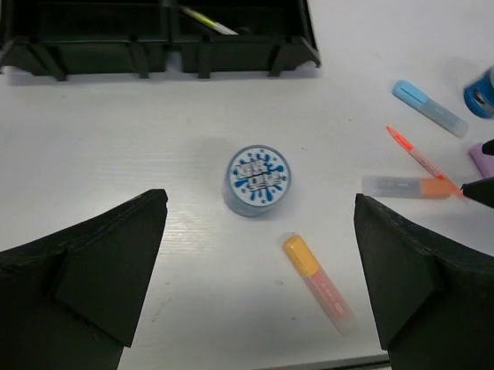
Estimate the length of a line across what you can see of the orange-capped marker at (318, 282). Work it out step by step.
Physical size ≈ 12.1 cm
Edge pixels: (289, 239), (350, 329)
Size in the image = √((350 - 289)² + (329 - 239)²) = 109 px
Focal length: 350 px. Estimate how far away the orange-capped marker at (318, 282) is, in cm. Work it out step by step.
Depth = focal length × physical size / size in the image = 350 × 12.1 / 109 = 38.9 cm
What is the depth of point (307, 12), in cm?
44.1
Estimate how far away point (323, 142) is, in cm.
44.1
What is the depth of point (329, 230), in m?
0.411
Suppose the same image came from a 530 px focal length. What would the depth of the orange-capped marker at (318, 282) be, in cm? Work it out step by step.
Depth = focal length × physical size / size in the image = 530 × 12.1 / 109 = 58.8 cm
